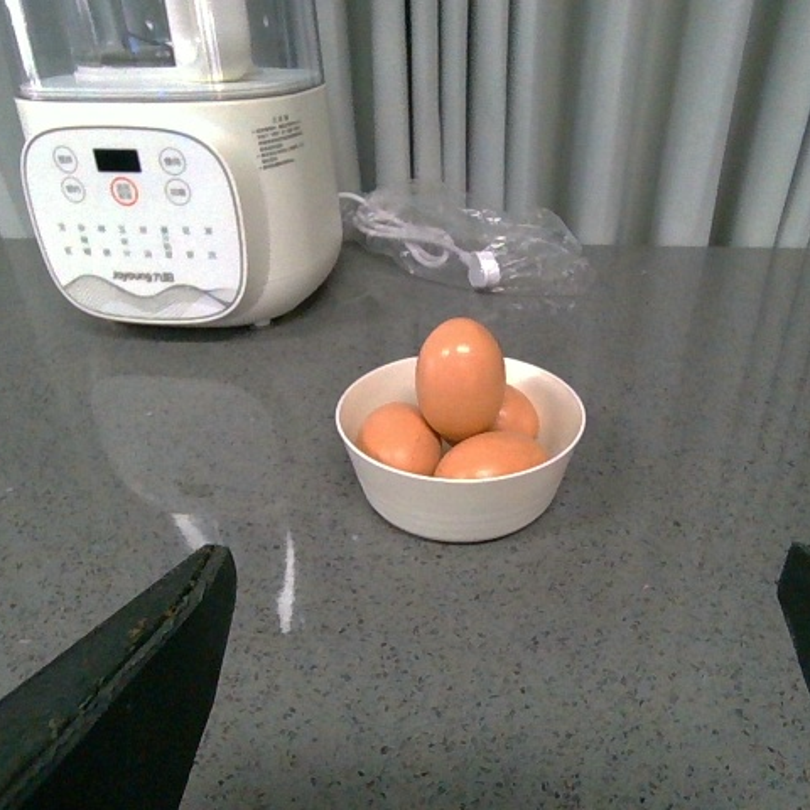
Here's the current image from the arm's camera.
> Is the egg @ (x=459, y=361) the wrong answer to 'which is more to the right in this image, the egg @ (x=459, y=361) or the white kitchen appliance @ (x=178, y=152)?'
No.
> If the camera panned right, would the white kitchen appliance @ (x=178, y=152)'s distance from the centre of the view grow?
Yes.
